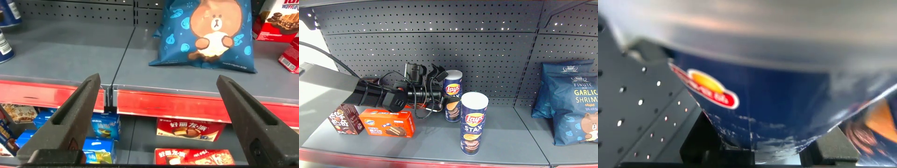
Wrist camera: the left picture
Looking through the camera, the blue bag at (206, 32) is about 0.280m away.
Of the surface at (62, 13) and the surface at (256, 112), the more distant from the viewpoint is the surface at (62, 13).
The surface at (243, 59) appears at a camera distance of 0.286m.
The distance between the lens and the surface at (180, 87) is 0.264m.
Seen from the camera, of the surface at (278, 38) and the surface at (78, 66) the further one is the surface at (278, 38).
